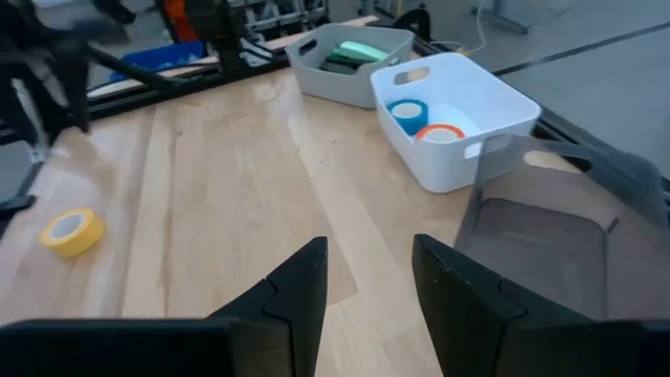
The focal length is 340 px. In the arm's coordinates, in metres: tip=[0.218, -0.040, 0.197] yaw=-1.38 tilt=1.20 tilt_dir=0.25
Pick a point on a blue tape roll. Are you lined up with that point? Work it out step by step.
Blue tape roll: at (408, 110)
Where the gripper would land if lowered vertically: below the image
Gap right in the image: about 0.070 m
Gap up in the image: about 0.373 m
Image right, in the arm's axes = (cos(yaw), sin(yaw)) = (cos(-1.38), sin(-1.38)) = (0.190, -0.982)
Image up, in the arm's axes = (-sin(yaw), cos(yaw)) = (0.982, 0.190)
Move = gap right * image right + gap up * image up = 0.070 * (0.190, -0.982) + 0.373 * (0.982, 0.190) = (0.380, 0.002) m
New position = tip + move = (0.218, -0.040) + (0.380, 0.002) = (0.598, -0.038) m
Length of the move = sqrt(0.380^2 + 0.002^2) = 0.380 m
Lined up (within 0.02 m)? 0.380 >= 0.02, so no
